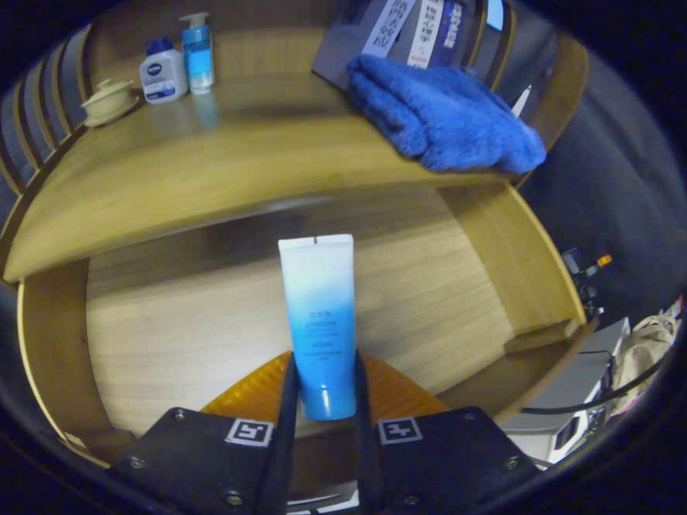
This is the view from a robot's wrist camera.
Give an estimate of the distance between the surface at 374,364 and the countertop at 198,174. Measure in cm. 14.4cm
how far apart the surface at 279,199 and the surface at 185,212
Measure in cm. 4.4cm
depth from camera for the white-to-blue tube at 318,325
Measure in cm. 11.8cm
camera to the countertop at 198,174 distance pls
Measure in cm. 10.8cm
How far does the surface at 374,364 lie from the point of view of this shot? Measure in cm. 11.9cm
Say which is nearer to the lens: the surface at 338,376 or the surface at 185,212. The surface at 185,212
